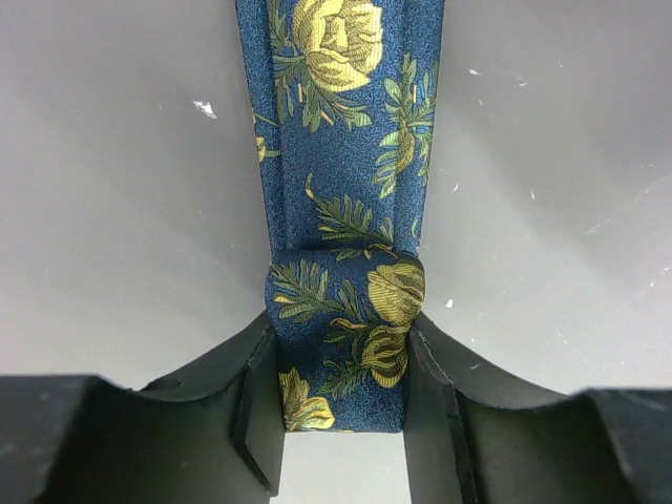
the spot at pixel (454, 299)/the spot at pixel (565, 129) farther from lens: The spot at pixel (454, 299)
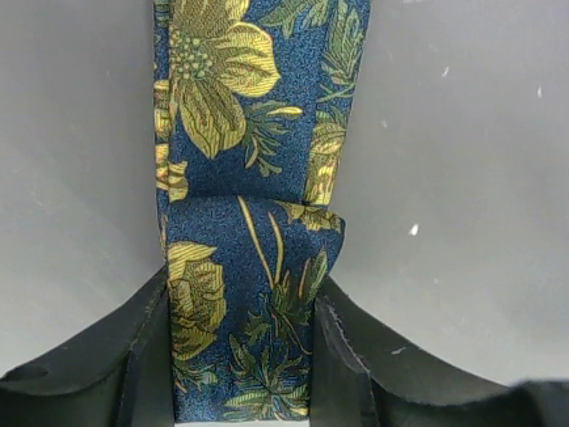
the spot at pixel (74, 312)/the spot at pixel (101, 394) farther from lens: The spot at pixel (74, 312)
